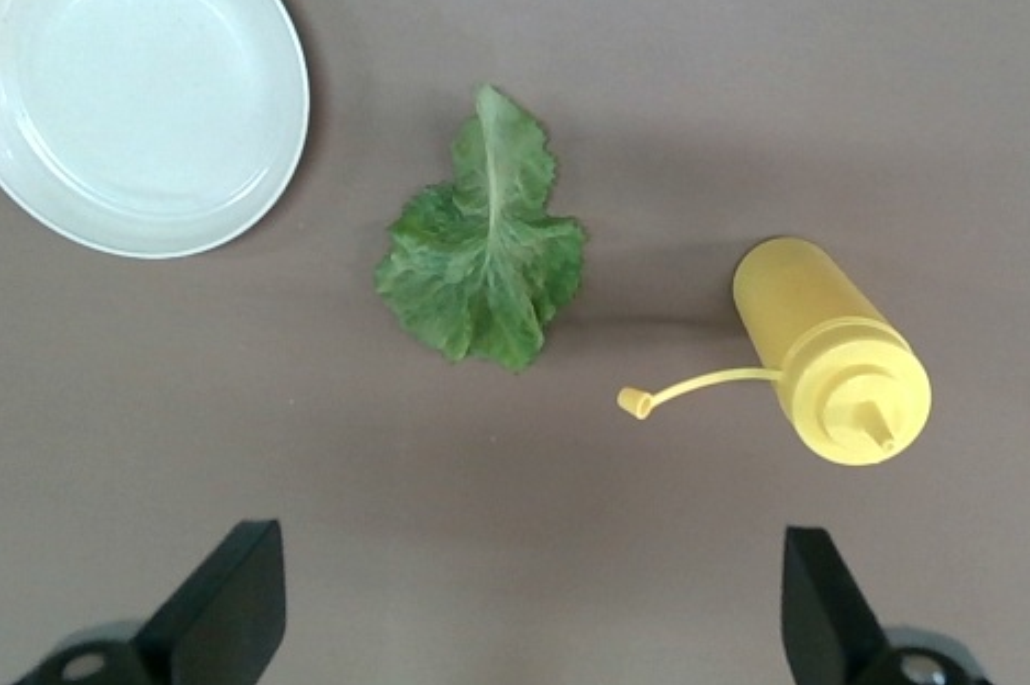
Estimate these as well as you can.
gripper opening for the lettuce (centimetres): 11.1
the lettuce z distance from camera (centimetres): 50.2
